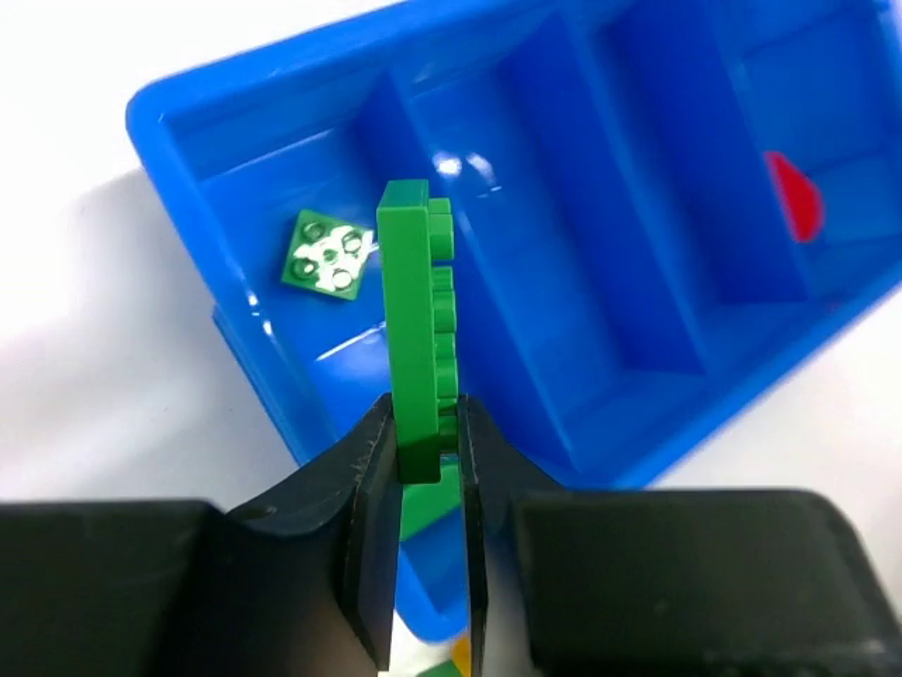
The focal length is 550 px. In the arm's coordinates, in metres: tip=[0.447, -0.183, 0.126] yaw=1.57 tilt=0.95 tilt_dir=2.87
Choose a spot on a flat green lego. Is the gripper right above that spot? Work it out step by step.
Flat green lego: pixel (419, 339)
Going straight down, the gripper lands at: (431, 407)
Gap right in the picture: about -0.014 m
Gap up in the picture: about 0.017 m
Picture right, in the arm's axes = (cos(yaw), sin(yaw)) = (cos(1.57), sin(1.57)) = (0.001, 1.000)
Picture up, in the arm's axes = (-sin(yaw), cos(yaw)) = (-1.000, 0.001)
Move = gap right * picture right + gap up * picture up = -0.014 * (0.001, 1.000) + 0.017 * (-1.000, 0.001) = (-0.017, -0.014) m
Goal = tip + move = (0.447, -0.183) + (-0.017, -0.014) = (0.430, -0.197) m
Distance to move = sqrt((-0.017)^2 + (-0.014)^2) = 0.022 m
Lined up (within 0.02 m)? 0.022 >= 0.02, so no
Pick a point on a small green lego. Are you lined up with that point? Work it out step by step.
Small green lego: pixel (327, 254)
Going straight down, the gripper lands at: (431, 407)
Gap right in the picture: about -0.014 m
Gap up in the picture: about 0.058 m
Picture right, in the arm's axes = (cos(yaw), sin(yaw)) = (cos(1.57), sin(1.57)) = (0.001, 1.000)
Picture up, in the arm's axes = (-sin(yaw), cos(yaw)) = (-1.000, 0.001)
Move = gap right * picture right + gap up * picture up = -0.014 * (0.001, 1.000) + 0.058 * (-1.000, 0.001) = (-0.058, -0.014) m
Goal = tip + move = (0.447, -0.183) + (-0.058, -0.014) = (0.389, -0.197) m
Distance to move = sqrt((-0.058)^2 + (-0.014)^2) = 0.060 m
Lined up (within 0.02 m)? 0.060 >= 0.02, so no
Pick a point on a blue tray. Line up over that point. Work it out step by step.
Blue tray: pixel (213, 99)
Going straight down, the gripper lands at: (431, 407)
Gap right in the picture: about -0.056 m
Gap up in the picture: about 0.090 m
Picture right, in the arm's axes = (cos(yaw), sin(yaw)) = (cos(1.57), sin(1.57)) = (0.001, 1.000)
Picture up, in the arm's axes = (-sin(yaw), cos(yaw)) = (-1.000, 0.001)
Move = gap right * picture right + gap up * picture up = -0.056 * (0.001, 1.000) + 0.090 * (-1.000, 0.001) = (-0.090, -0.056) m
Goal = tip + move = (0.447, -0.183) + (-0.090, -0.056) = (0.357, -0.239) m
Distance to move = sqrt((-0.090)^2 + (-0.056)^2) = 0.106 m
Already lined up (within 0.02 m)? 0.106 >= 0.02, so no
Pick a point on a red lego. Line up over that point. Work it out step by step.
Red lego: pixel (797, 199)
Going straight down, the gripper lands at: (431, 407)
Gap right in the picture: about 0.247 m
Gap up in the picture: about 0.101 m
Picture right, in the arm's axes = (cos(yaw), sin(yaw)) = (cos(1.57), sin(1.57)) = (0.001, 1.000)
Picture up, in the arm's axes = (-sin(yaw), cos(yaw)) = (-1.000, 0.001)
Move = gap right * picture right + gap up * picture up = 0.247 * (0.001, 1.000) + 0.101 * (-1.000, 0.001) = (-0.101, 0.247) m
Goal = tip + move = (0.447, -0.183) + (-0.101, 0.247) = (0.346, 0.064) m
Distance to move = sqrt((-0.101)^2 + 0.247^2) = 0.267 m
Already lined up (within 0.02 m)? 0.267 >= 0.02, so no
